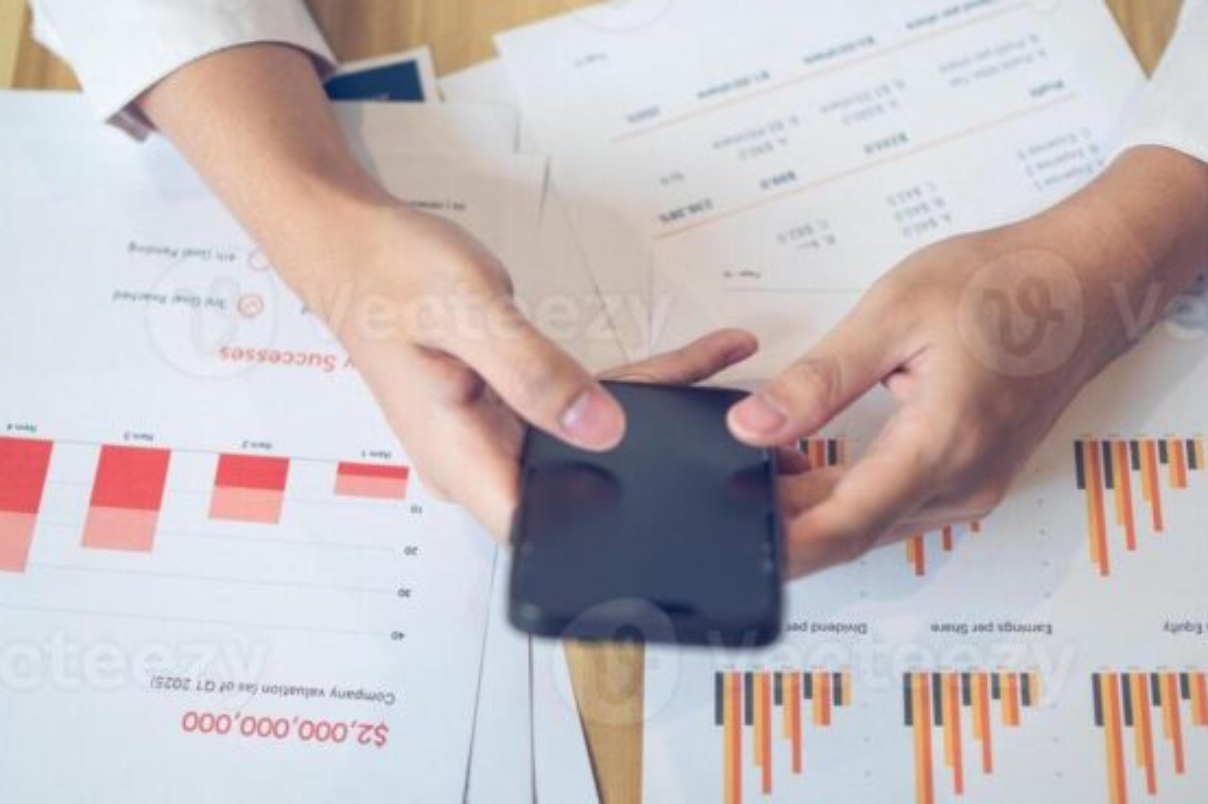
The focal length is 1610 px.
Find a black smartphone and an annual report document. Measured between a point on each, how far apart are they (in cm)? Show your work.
Black smartphone: pixel (649, 529), depth ≈ 46.4 cm
Annual report document: pixel (129, 621), depth ≈ 50.9 cm
Difference across the image ≈ 16.9 cm
Depth difference = 50.9 − 46.4 = 4.5 cm
Distance = √(difference across the image² + depth difference²) = √(16.9² + 4.5²) = 17.5 cm
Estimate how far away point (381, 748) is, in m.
0.495
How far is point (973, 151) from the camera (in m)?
0.579
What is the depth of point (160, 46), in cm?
55.4
